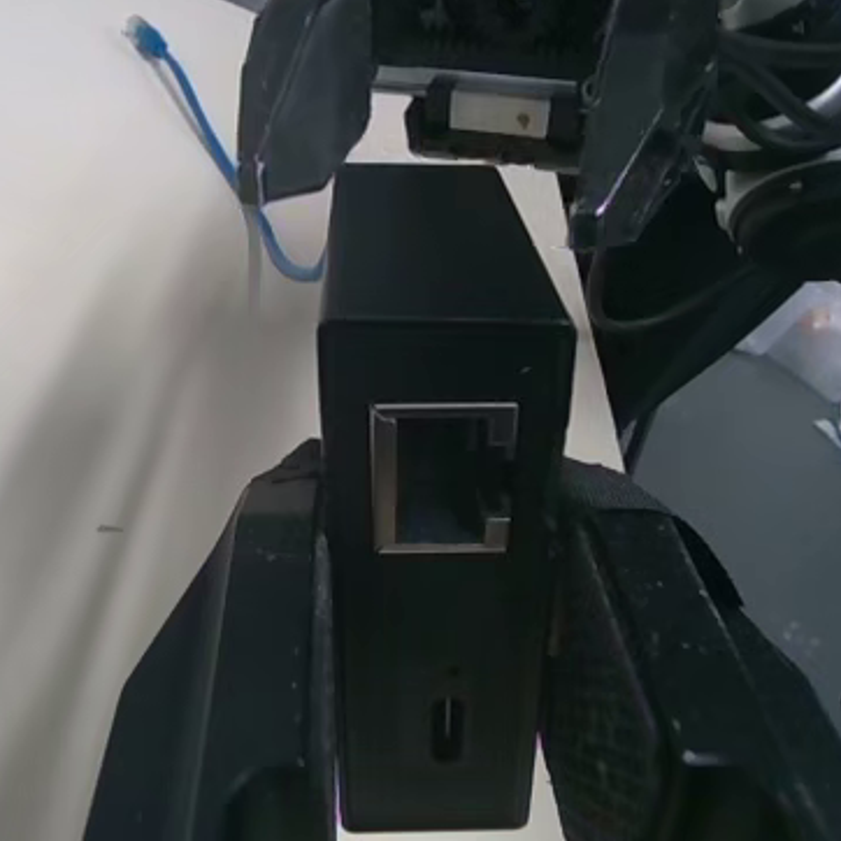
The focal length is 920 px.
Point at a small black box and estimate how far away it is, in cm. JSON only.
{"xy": [440, 509], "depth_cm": 7.9}
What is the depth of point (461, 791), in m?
0.091
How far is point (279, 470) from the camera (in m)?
0.089
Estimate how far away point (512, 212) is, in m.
0.105
